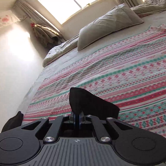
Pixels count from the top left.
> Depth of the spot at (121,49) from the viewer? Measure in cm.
44.4 centimeters.
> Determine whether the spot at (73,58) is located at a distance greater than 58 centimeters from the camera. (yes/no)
Yes.
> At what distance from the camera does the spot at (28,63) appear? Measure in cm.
174.9 centimeters.
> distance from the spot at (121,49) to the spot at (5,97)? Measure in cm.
166.4 centimeters.
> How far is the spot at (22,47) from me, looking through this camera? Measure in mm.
1714 millimeters.
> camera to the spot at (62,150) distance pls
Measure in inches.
1.8 inches.
